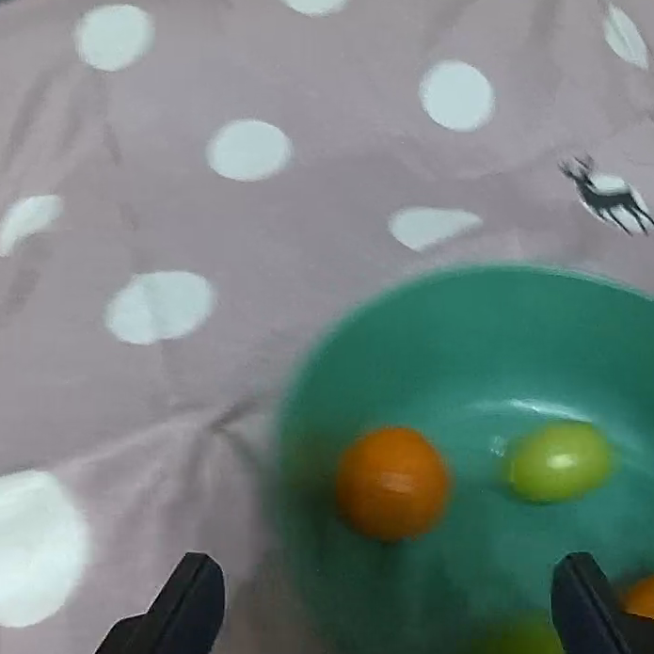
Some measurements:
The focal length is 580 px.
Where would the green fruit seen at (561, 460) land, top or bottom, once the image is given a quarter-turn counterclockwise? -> top
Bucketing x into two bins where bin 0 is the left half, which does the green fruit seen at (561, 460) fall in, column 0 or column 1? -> column 1
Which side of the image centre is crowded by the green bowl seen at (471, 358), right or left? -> right
